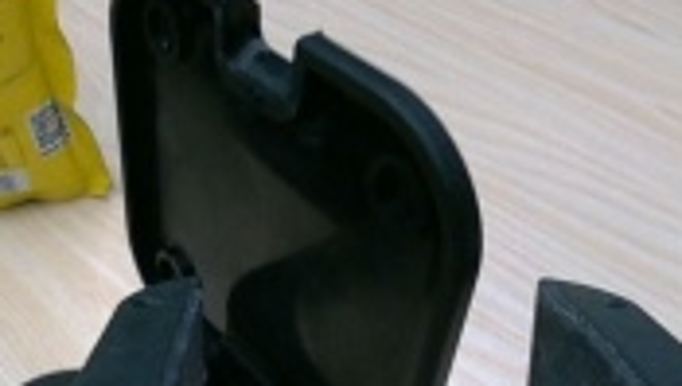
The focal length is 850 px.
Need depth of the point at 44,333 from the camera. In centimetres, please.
I'd say 28 cm.

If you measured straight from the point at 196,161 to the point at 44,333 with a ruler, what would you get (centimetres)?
Close to 17 cm.

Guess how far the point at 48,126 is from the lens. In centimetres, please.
Maybe 30 cm.

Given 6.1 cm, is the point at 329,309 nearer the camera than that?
No.

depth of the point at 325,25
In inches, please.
I'd estimate 17 in.

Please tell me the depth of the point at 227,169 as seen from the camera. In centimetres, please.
Its depth is about 13 cm.

